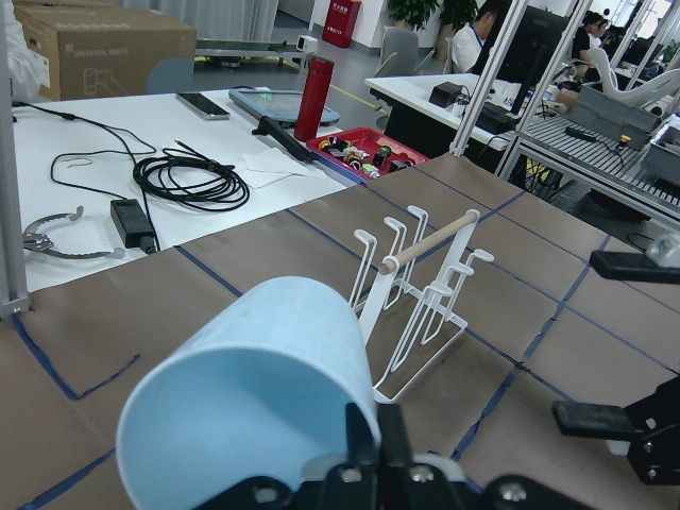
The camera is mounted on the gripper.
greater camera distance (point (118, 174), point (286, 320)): point (118, 174)
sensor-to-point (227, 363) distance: 19 cm
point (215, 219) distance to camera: 95 cm
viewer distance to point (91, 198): 89 cm
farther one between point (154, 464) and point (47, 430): point (47, 430)
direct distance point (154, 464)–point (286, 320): 6 cm
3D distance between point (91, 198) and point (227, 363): 83 cm
